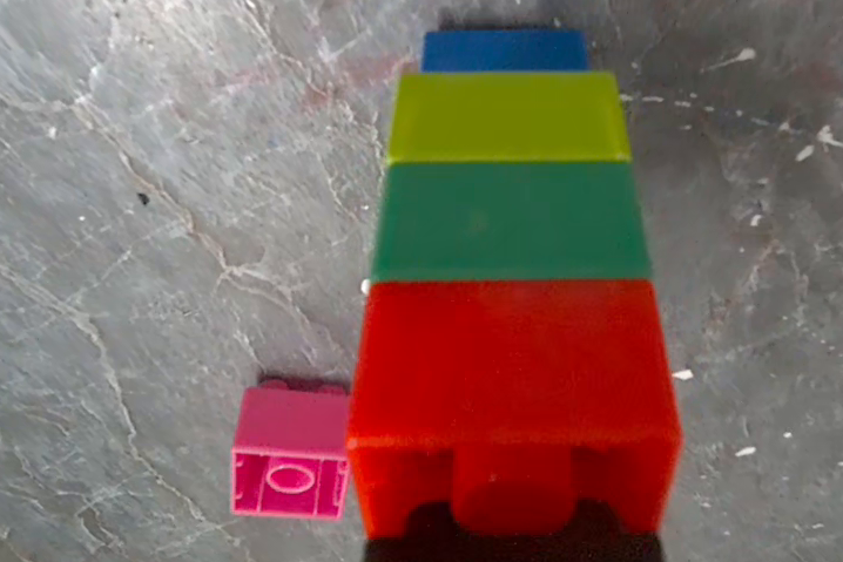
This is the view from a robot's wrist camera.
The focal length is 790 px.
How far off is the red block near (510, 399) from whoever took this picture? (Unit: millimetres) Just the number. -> 78
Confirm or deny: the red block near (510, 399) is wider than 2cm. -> Yes
